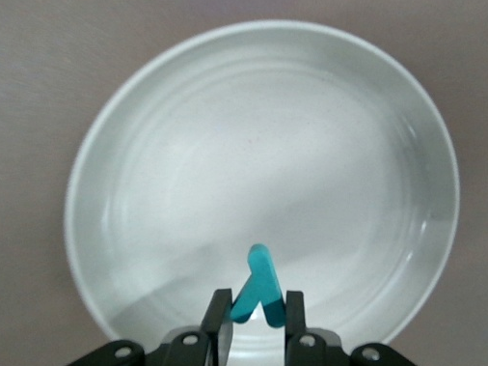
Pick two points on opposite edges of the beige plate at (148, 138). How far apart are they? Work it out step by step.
Actual size ≈ 19.2 cm
Edge pixels: (70, 184), (457, 186)
Size in pixels = √((457 − 70)² + (186 − 184)²) = 387 px
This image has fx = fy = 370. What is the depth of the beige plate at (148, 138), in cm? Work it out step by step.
Distance from the camera = focal length × actual size ÷ size in pixels = 370 × 19.2 ÷ 387 = 18.4 cm
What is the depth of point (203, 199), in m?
0.20
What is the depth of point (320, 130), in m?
0.20
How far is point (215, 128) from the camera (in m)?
0.19
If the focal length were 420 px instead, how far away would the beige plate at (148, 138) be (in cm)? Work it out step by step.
Distance from the camera = focal length × actual size ÷ size in pixels = 420 × 19.2 ÷ 387 = 20.8 cm
